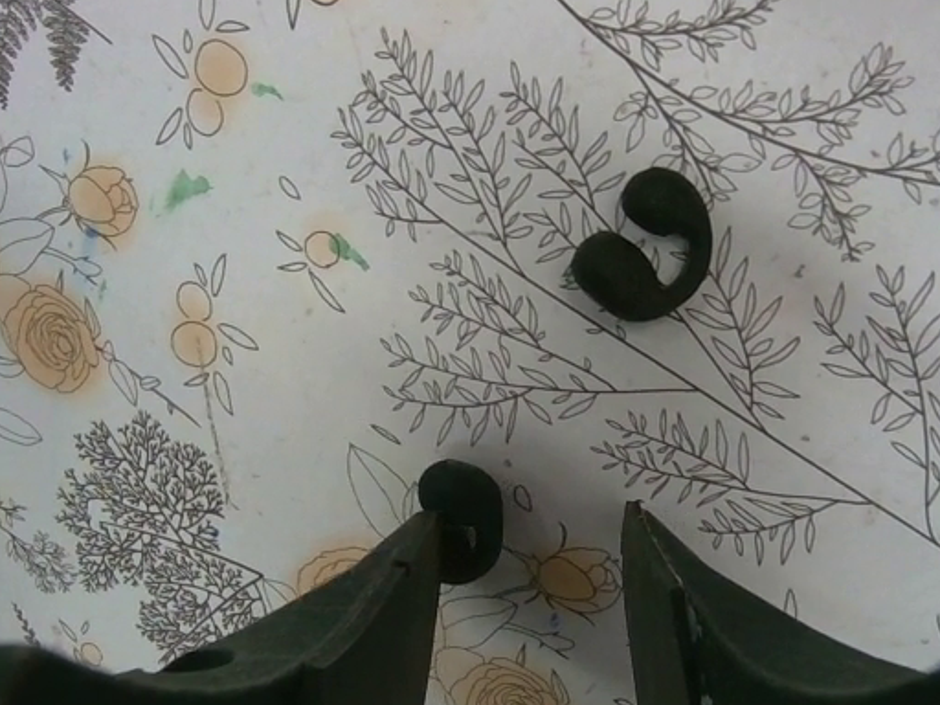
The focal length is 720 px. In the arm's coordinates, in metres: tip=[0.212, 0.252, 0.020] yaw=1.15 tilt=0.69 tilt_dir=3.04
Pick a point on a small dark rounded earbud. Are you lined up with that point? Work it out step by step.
Small dark rounded earbud: at (661, 202)
Spot straight below the gripper: (543, 510)
Offset right in the picture ≈ 0.024 m
Offset up in the picture ≈ 0.063 m
Picture right, in the arm's axes = (cos(yaw), sin(yaw)) = (cos(1.15), sin(1.15)) = (0.408, 0.913)
Picture up, in the arm's axes = (-sin(yaw), cos(yaw)) = (-0.913, 0.408)
Move = offset right · picture right + offset up · picture up = 0.024 · (0.408, 0.913) + 0.063 · (-0.913, 0.408) = (-0.048, 0.048) m
Goal = tip + move = (0.212, 0.252) + (-0.048, 0.048) = (0.164, 0.300) m
Distance to move = √((-0.048)² + 0.048²) = 0.068 m
Lined up (within 0.02 m)? 0.068 ≥ 0.02, so no
